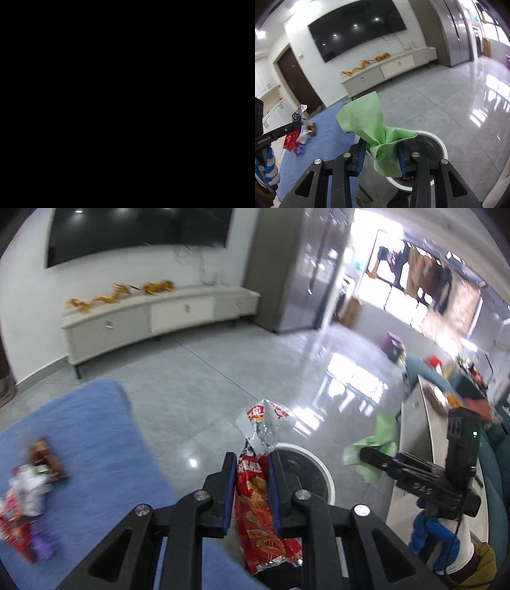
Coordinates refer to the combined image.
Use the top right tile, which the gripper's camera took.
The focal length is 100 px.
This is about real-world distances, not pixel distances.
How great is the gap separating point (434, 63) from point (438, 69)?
39.8 centimetres

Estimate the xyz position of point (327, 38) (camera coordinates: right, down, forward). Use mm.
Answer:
(-861, -1162, 1066)

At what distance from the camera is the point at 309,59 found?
1.201 meters

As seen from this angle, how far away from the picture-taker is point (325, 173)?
58 millimetres

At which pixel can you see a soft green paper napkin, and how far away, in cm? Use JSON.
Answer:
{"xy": [376, 128], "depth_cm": 9.6}

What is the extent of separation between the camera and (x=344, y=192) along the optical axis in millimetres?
41

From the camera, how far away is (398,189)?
0.465m

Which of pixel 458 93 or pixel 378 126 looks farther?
pixel 458 93

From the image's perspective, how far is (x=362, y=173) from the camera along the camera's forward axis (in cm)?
63.8

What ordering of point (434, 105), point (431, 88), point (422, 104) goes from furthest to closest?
1. point (431, 88)
2. point (422, 104)
3. point (434, 105)

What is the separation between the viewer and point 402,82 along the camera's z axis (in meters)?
1.502

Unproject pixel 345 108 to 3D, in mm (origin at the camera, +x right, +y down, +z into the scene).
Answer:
(-34, -3, 91)

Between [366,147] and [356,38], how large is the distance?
5.546 feet

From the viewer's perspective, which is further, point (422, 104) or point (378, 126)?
point (422, 104)

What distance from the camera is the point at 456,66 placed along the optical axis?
1.310m

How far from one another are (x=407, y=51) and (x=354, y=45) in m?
0.947

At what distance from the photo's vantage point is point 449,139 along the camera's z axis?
0.578m
